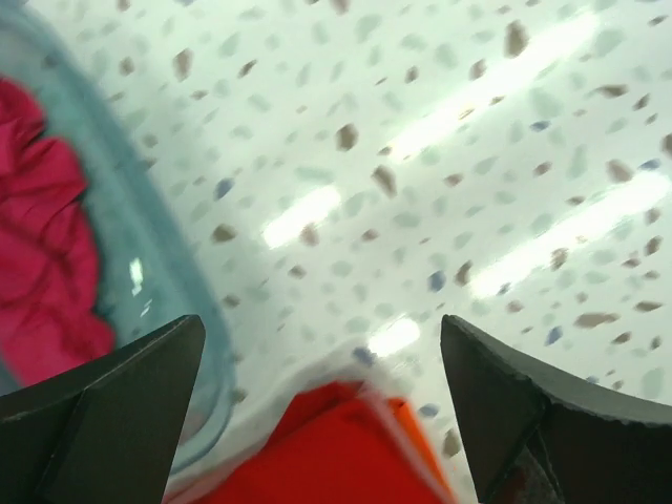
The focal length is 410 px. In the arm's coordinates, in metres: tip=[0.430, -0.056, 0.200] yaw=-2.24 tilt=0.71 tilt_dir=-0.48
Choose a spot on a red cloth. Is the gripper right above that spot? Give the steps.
Red cloth: pixel (53, 333)
Spot straight below the gripper: (364, 251)
Offset right in the picture: about -0.257 m
Offset up in the picture: about -0.071 m
Picture right, in the arm's axes = (cos(yaw), sin(yaw)) = (cos(-2.24), sin(-2.24)) = (-0.620, -0.784)
Picture up, in the arm's axes = (-sin(yaw), cos(yaw)) = (0.784, -0.620)
Move = offset right * picture right + offset up * picture up = -0.257 * (-0.620, -0.784) + (-0.071) * (0.784, -0.620) = (0.104, 0.246) m
Goal = tip + move = (0.430, -0.056) + (0.104, 0.246) = (0.534, 0.190) m
Length of the move = sqrt(0.104^2 + 0.246^2) = 0.267 m
Lined up (within 0.02 m)? 0.267 >= 0.02, so no
